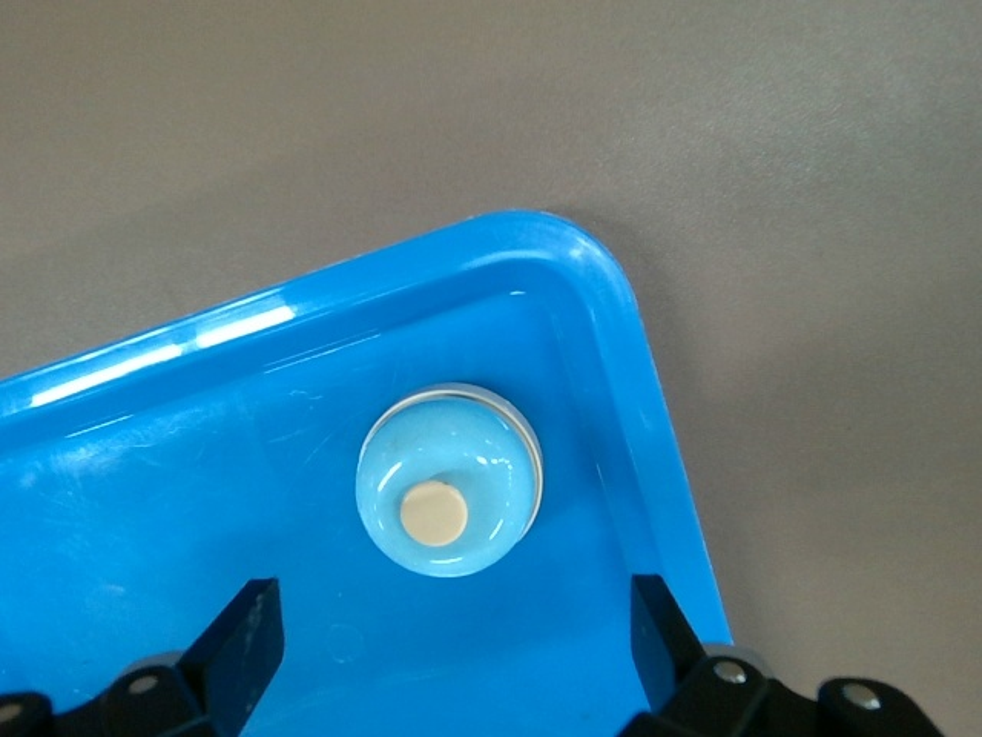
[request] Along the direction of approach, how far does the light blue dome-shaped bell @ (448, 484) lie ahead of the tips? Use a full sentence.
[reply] Only counting the approach direction, the light blue dome-shaped bell @ (448, 484) is forward of the fingertip plane by 1.5 centimeters.
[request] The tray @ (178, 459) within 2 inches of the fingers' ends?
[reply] no
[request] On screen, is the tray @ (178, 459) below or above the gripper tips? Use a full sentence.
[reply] In the shot, the tray @ (178, 459) is above the gripper tips.
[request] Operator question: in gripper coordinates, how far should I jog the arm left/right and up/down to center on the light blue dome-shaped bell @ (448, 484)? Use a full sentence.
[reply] Move the gripper 0.3 centimeters to the left and 2.5 centimeters up.
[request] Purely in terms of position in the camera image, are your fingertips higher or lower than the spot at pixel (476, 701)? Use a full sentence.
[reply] The fingertips are higher in the camera image.
